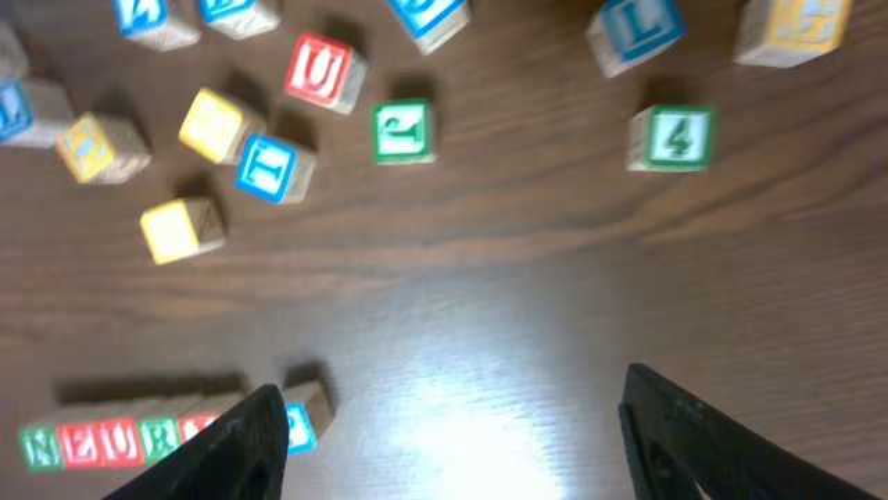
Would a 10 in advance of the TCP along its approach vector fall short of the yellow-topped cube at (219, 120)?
No.
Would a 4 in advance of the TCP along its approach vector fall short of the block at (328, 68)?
Yes.
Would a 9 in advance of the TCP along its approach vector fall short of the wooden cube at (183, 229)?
No.
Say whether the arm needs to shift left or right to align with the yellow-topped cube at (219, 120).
Left.
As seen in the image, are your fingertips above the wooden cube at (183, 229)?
No.
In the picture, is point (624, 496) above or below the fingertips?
Below.
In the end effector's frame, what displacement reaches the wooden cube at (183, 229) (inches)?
6.0 in left / 1.1 in down / 6.7 in forward.
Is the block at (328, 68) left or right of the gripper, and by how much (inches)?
2.4 in left.
